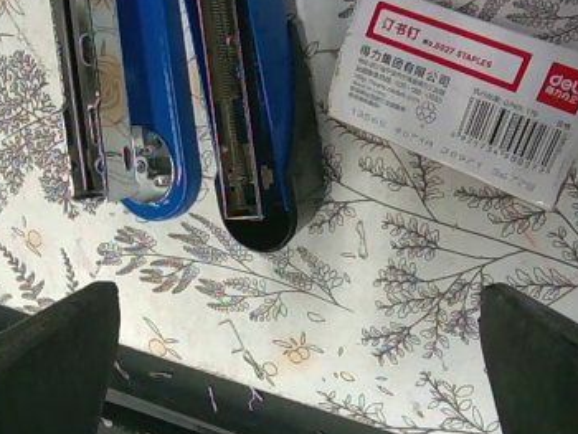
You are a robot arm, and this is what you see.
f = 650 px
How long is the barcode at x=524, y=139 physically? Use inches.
1.0 in
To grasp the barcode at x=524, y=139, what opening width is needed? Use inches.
0.4 in
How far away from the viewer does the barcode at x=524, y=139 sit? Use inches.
6.3 in
